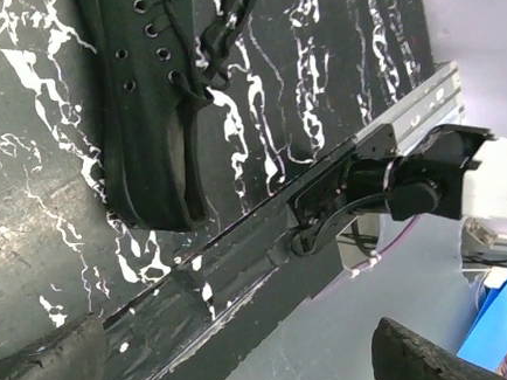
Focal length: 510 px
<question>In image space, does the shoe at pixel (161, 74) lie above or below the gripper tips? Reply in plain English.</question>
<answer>The shoe at pixel (161, 74) appears above the gripper tips in the photo.</answer>
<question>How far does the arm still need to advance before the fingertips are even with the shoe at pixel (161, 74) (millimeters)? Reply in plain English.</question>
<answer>Looking down the gripper's axis, the fingertips are behind the shoe at pixel (161, 74) by 224 mm.</answer>
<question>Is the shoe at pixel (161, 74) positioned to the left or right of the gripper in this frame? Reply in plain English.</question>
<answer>In the photo, the shoe at pixel (161, 74) is found to the left of the gripper.</answer>
